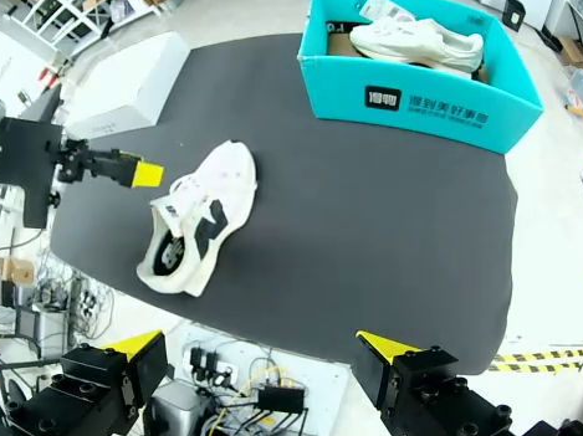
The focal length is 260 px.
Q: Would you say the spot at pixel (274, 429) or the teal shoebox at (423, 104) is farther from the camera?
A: the spot at pixel (274, 429)
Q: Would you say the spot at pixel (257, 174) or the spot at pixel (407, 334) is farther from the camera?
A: the spot at pixel (257, 174)
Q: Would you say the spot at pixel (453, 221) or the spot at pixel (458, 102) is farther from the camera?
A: the spot at pixel (453, 221)
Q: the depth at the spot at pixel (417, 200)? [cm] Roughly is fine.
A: 40 cm
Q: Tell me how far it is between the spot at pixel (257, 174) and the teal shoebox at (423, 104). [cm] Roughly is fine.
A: 32 cm
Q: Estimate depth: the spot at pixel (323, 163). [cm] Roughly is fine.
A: 45 cm
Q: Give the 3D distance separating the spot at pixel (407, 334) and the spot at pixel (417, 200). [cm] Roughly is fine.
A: 22 cm
